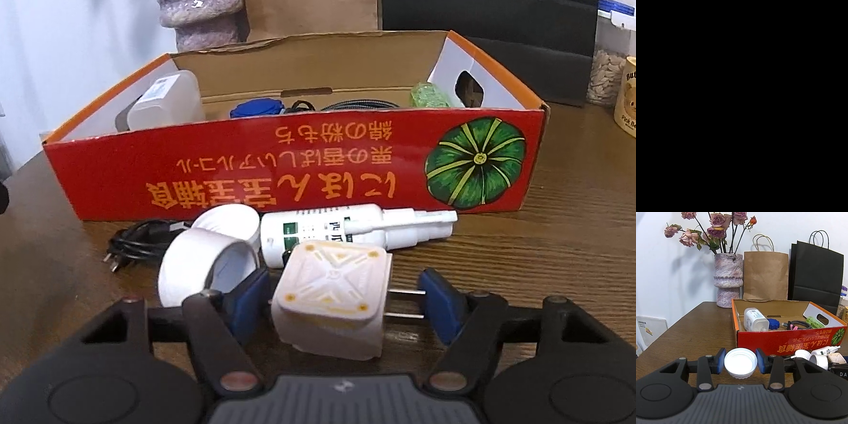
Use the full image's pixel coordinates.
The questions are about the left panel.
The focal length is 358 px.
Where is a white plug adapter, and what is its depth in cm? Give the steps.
Location: (330, 297)
Endpoints: (274, 292), (385, 304)
Span in the image = √((385 - 274)² + (304 - 292)²) = 112 px
Physical span ≈ 3.8 cm
Depth = focal length · physical span / span in the image = 358 · 3.8 / 112 = 12.1 cm
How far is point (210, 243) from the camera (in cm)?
15.2
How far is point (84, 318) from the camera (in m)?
0.151
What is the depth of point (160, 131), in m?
0.176
